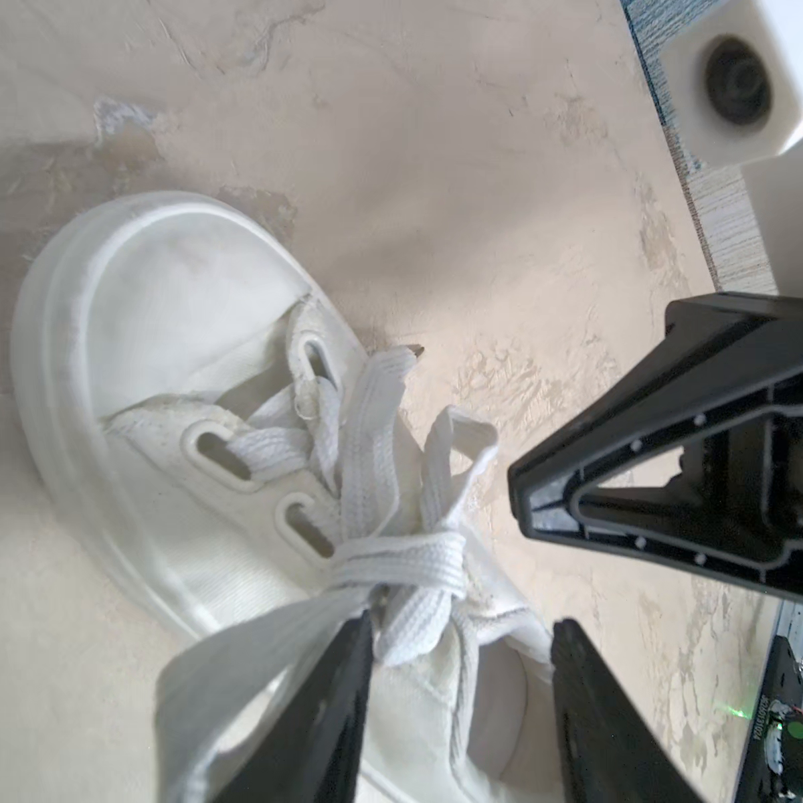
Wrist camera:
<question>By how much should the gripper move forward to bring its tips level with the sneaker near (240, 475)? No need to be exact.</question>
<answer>The sneaker near (240, 475) is 4 centimetres ahead.</answer>
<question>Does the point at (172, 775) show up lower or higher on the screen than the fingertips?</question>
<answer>In the picture, the point at (172, 775) appears lower than the fingertips.</answer>
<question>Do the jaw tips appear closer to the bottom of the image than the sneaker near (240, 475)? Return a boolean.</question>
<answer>True.</answer>
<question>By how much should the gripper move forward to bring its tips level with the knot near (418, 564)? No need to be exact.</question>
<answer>The knot near (418, 564) is 2 centimetres ahead.</answer>
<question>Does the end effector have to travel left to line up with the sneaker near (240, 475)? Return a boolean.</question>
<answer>true</answer>
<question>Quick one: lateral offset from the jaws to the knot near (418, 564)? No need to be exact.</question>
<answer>Looks like 1 centimetre to the left.</answer>
